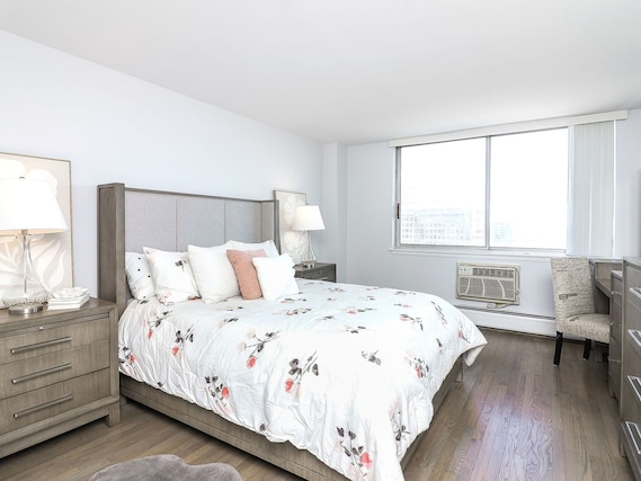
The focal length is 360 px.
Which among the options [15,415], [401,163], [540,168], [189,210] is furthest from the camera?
[401,163]

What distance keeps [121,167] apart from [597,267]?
408 cm

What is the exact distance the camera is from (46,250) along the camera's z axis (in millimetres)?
2405

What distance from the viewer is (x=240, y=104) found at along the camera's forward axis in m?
3.45

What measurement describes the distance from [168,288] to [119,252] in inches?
15.5

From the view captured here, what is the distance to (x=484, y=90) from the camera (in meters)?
3.00

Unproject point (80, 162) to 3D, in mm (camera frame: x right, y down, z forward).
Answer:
(-1673, -544, 2598)

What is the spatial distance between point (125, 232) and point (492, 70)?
2936mm

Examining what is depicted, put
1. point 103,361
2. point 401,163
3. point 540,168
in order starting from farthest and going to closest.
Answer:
point 401,163 > point 540,168 > point 103,361

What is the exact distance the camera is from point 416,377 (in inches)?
67.3

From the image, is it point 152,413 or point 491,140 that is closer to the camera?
point 152,413

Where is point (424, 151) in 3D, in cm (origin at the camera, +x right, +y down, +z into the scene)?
(137, -117, 470)

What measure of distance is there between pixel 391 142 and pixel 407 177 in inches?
20.0

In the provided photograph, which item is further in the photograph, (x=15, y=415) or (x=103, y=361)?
(x=103, y=361)

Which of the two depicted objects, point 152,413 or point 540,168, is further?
point 540,168

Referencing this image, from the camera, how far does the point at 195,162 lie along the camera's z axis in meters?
3.36

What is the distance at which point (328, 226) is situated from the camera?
507 cm

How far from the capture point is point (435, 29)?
83.0 inches

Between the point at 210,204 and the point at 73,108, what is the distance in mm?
1215

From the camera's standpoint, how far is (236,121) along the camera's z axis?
3.75 metres

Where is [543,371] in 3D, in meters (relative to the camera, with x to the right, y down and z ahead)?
(1.89, 1.11, 2.99)

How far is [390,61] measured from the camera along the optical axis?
2.51 metres

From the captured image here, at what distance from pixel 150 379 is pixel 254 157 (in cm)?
248
